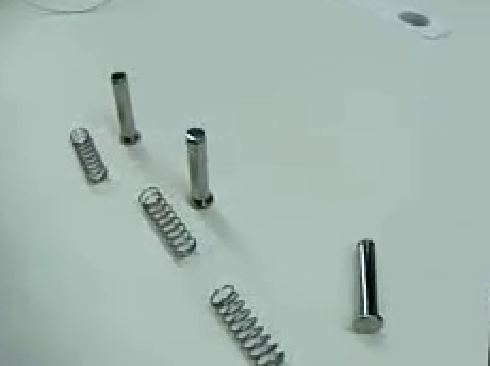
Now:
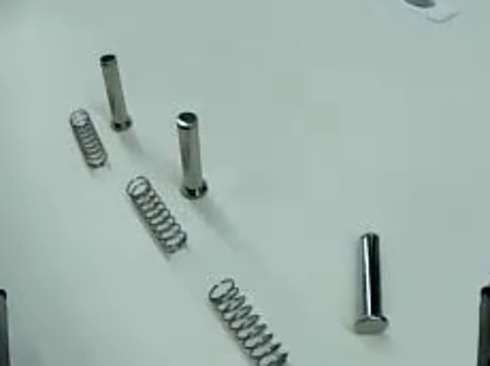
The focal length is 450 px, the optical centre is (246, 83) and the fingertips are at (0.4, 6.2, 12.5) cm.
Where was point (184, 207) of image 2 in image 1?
[191, 216]
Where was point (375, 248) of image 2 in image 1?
[371, 254]
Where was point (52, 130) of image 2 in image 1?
[54, 146]
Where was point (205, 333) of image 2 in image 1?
[206, 335]
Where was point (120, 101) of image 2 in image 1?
[129, 116]
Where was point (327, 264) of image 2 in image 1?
[324, 270]
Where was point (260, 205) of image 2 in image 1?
[262, 213]
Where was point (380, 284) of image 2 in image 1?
[376, 286]
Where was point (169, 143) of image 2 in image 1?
[177, 156]
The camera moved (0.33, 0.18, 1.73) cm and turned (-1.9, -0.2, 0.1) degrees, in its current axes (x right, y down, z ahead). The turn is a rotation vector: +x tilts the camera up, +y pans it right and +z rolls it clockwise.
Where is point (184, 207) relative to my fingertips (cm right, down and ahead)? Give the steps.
In image 1: (191, 216)
Lens distortion: small
Corrected for the turn = (191, 216) rotated by (1.9, 0.2, -0.1) degrees = (193, 200)
Parallax in x = 193 - 184 = 9 px, too small to triangulate
Depth by eye ≈ 26.2 cm
Right of the camera ≈ -3.7 cm
Down from the camera ≈ 7.5 cm
From the fingertips = (right, down, depth) - fingertips = (-3.7, 7.5, 26.2) - (0.4, 6.2, 12.5) = (-4.1, 1.3, 13.7) cm
Would the fingertips close on that exact spot? no
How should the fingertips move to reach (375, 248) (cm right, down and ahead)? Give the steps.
In image 1: (371, 254)
Lens distortion: too large to triangulate
Depth by eye ≈ 22.6 cm
Right of the camera ≈ 7.0 cm
Down from the camera ≈ 9.0 cm
From the fingertips = (right, down, depth) - fingertips = (7.0, 9.0, 22.6) - (0.4, 6.2, 12.5) = (6.6, 2.8, 10.1) cm
Would the fingertips close on that exact spot? no
